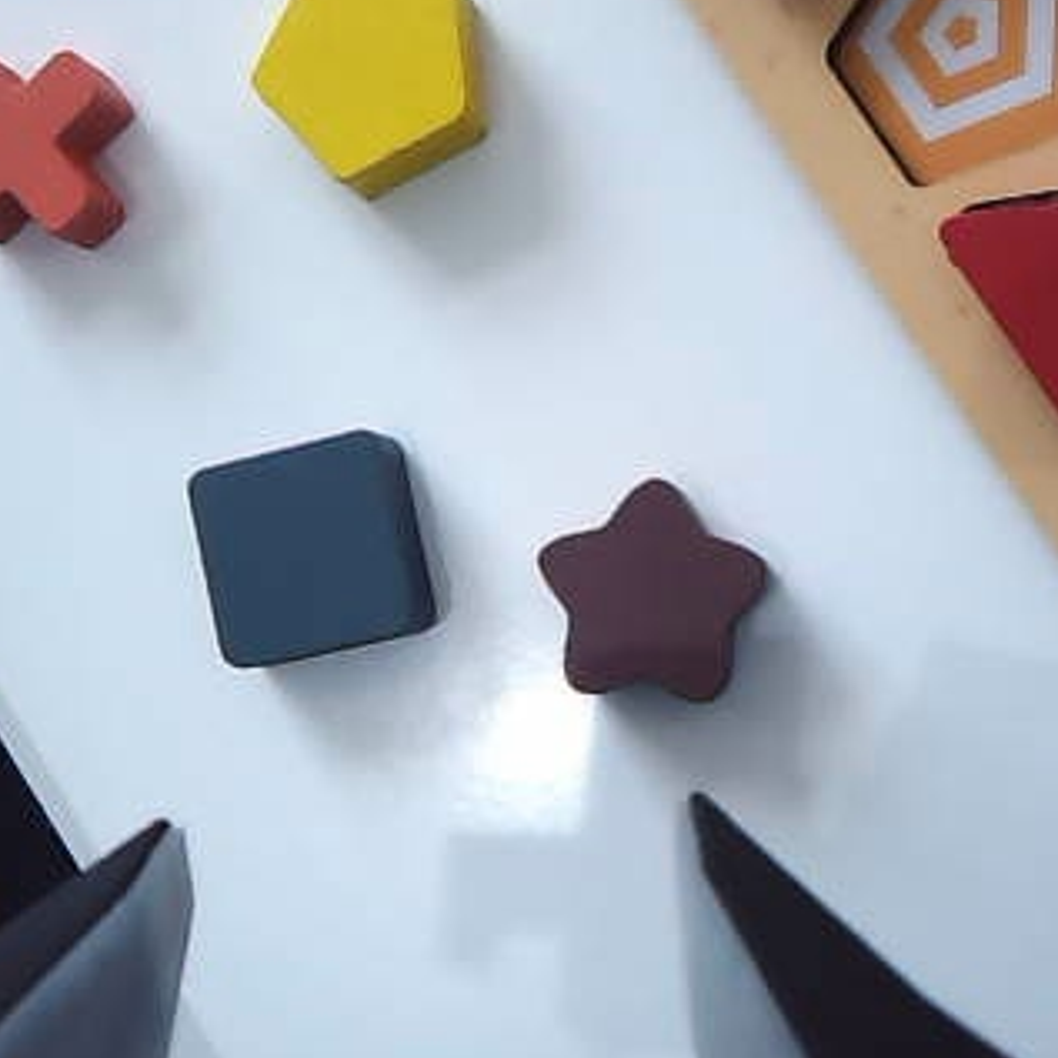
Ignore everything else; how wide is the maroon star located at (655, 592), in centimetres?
3.3 cm.
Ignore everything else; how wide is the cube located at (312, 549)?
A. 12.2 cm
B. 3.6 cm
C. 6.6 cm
B.
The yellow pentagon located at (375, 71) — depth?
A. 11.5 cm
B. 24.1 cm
B.
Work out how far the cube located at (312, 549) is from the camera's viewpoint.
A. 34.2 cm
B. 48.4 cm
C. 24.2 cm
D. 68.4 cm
C.
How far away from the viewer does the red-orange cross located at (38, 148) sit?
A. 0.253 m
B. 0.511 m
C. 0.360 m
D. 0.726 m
A.
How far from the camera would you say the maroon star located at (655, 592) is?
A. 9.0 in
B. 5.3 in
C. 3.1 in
A.
